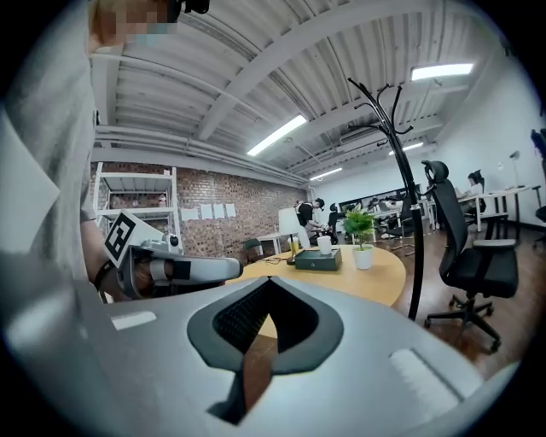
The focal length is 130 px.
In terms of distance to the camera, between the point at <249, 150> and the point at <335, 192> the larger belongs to the point at <335, 192>.
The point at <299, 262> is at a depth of 71.8 centimetres.
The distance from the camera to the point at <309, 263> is 68.1 centimetres.
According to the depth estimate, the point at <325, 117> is 213.8 centimetres from the camera.
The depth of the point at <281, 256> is 108.5 centimetres.
